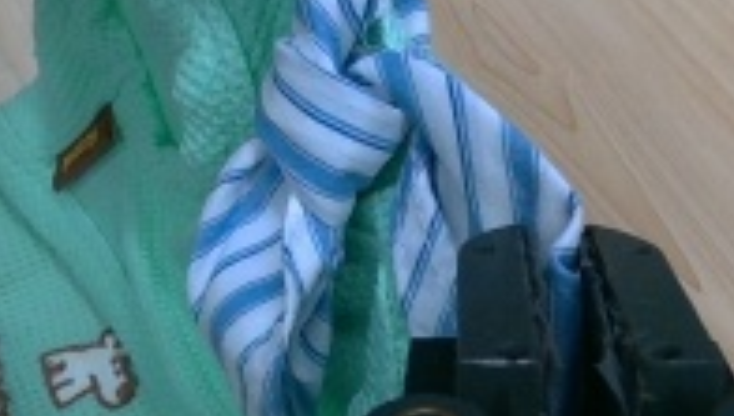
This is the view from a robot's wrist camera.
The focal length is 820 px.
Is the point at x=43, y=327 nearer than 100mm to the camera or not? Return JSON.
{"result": false}
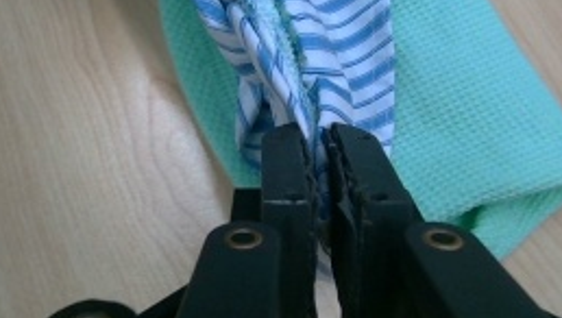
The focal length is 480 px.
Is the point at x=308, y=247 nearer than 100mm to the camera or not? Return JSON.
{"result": true}
